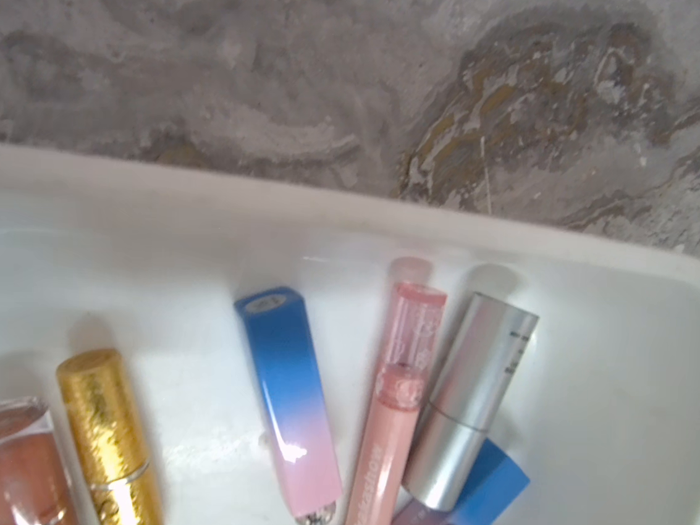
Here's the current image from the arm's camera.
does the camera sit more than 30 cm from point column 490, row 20 No
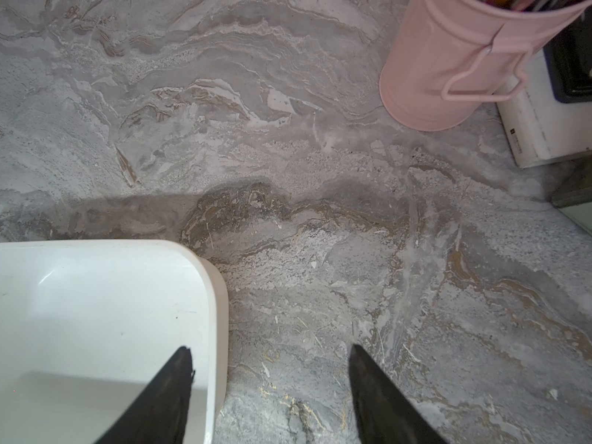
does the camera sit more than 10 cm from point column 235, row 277 Yes
